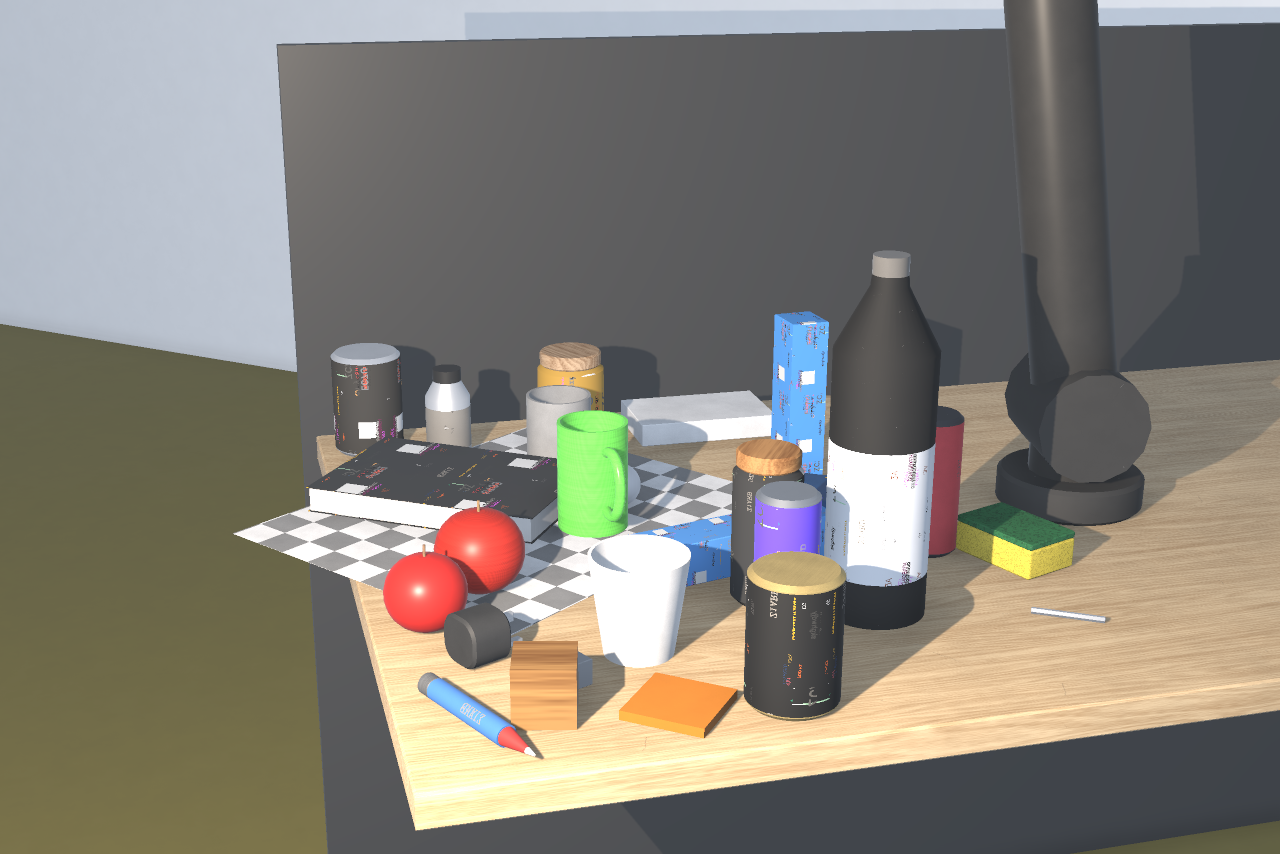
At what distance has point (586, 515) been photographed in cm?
158.4

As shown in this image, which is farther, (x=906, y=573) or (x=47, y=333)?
(x=47, y=333)

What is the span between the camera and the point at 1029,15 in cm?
150.3

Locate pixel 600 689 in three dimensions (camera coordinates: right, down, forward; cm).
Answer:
(-3.1, 20.4, 129.8)

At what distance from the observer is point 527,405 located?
1738mm

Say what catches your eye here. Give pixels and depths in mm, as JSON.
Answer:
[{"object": "cube", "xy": [544, 685], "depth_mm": 1225}]

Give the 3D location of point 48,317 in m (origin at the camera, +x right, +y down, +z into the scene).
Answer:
(-1.839, -0.340, 5.201)

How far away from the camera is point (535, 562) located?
1.533 m

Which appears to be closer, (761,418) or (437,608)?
(437,608)

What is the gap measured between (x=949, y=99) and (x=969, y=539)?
0.720 m

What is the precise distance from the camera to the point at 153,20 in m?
4.685

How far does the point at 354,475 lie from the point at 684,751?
1.954ft

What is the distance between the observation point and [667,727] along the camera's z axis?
123.6 centimetres

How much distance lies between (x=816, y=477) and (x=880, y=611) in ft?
0.962

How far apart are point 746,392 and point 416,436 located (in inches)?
15.20

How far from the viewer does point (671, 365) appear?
206.8cm

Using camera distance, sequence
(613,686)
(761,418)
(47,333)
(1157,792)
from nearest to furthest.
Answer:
(613,686) → (761,418) → (1157,792) → (47,333)

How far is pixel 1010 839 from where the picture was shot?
2439mm
